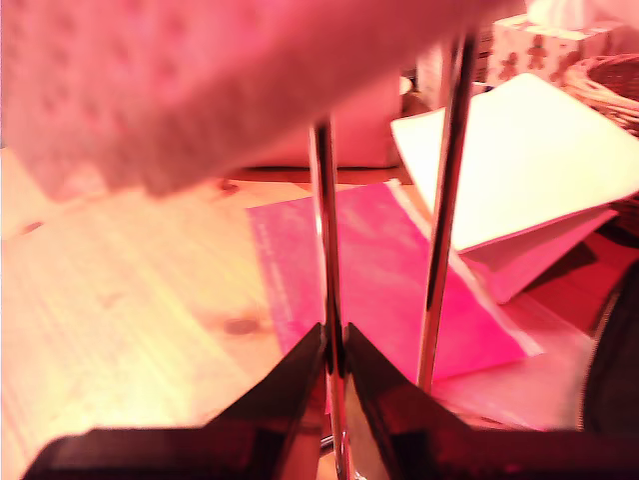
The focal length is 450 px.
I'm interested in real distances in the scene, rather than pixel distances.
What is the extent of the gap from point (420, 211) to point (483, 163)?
0.08 metres

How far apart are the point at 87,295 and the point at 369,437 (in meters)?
0.37

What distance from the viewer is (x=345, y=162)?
1.712 ft

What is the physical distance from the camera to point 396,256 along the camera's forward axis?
39.7cm

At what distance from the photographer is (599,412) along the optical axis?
0.26m

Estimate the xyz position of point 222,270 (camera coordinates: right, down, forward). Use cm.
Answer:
(-9.3, 2.5, 40.2)

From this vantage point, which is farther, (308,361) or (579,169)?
(579,169)

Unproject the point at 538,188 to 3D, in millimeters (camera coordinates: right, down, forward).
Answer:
(161, -41, 344)

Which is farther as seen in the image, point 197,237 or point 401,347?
point 197,237

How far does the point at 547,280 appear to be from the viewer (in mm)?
362

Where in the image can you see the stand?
[321, 241]

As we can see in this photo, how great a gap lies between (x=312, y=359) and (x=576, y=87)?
1.386 ft

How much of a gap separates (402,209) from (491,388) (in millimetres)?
209

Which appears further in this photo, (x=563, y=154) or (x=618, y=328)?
(x=563, y=154)

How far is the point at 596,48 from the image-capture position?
496 mm

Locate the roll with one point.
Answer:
[191,70]

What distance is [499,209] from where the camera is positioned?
0.34 meters

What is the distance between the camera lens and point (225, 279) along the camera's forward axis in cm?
39.4

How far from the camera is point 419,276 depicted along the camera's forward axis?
37.4cm
